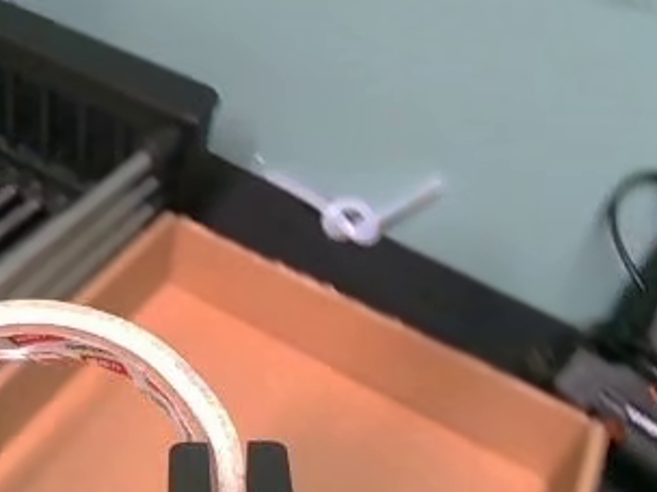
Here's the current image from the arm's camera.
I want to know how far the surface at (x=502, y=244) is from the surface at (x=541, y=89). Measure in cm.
The distance of the surface at (x=502, y=244) from the surface at (x=541, y=89) is about 8.5 centimetres.
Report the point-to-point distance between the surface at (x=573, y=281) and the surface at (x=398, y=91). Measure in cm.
A string stretched from the surface at (x=573, y=281) to the surface at (x=398, y=91) would measure 12.5 centimetres.
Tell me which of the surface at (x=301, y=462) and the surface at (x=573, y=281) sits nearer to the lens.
Depth-wise, of the surface at (x=301, y=462) and the surface at (x=573, y=281), the nearer is the surface at (x=301, y=462).
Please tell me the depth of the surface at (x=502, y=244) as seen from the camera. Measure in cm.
Looking through the camera, the surface at (x=502, y=244) is about 44.2 centimetres away.
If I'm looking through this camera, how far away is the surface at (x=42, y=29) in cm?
The distance from the camera to the surface at (x=42, y=29) is 39.6 centimetres.
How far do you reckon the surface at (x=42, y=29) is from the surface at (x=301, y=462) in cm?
Straight-line distance, the surface at (x=42, y=29) to the surface at (x=301, y=462): 23.7 centimetres.
